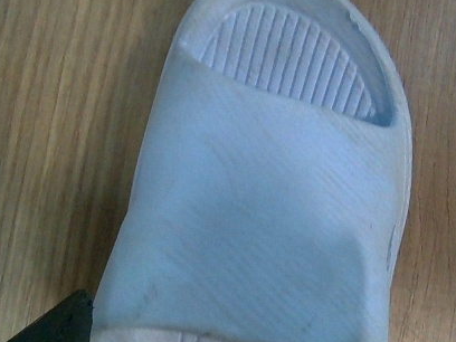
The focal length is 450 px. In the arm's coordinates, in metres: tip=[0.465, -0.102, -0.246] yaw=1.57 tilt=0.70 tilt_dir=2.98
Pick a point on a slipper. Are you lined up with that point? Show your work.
Slipper: at (207, 250)
Spot straight below the gripper: (263, 302)
Gap right in the image ≈ -0.014 m
Gap up in the image ≈ 0.014 m
Image right, in the arm's axes = (cos(yaw), sin(yaw)) = (cos(1.57), sin(1.57)) = (0.001, 1.000)
Image up, in the arm's axes = (-sin(yaw), cos(yaw)) = (-1.000, 0.001)
Move = gap right · image right + gap up · image up = -0.014 · (0.001, 1.000) + 0.014 · (-1.000, 0.001) = (-0.014, -0.014) m
Target = tip + move = (0.465, -0.102) + (-0.014, -0.014) = (0.451, -0.116) m
Distance to move = √((-0.014)² + (-0.014)²) = 0.01980 m
Lined up (within 0.02 m)? 0.01980 < 0.02, so yes
